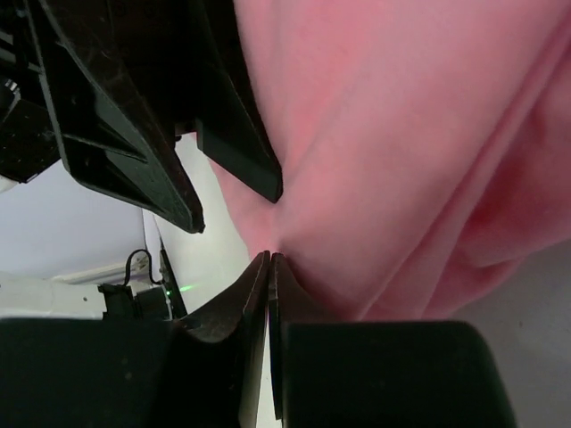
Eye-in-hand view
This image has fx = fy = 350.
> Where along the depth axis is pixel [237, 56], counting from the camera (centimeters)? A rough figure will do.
17
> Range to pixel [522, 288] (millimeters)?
96
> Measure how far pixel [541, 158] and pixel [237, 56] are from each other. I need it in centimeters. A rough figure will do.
14
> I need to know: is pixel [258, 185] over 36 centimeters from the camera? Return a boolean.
False
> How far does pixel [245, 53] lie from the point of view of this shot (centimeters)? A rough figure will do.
17
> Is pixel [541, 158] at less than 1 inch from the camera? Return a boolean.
False
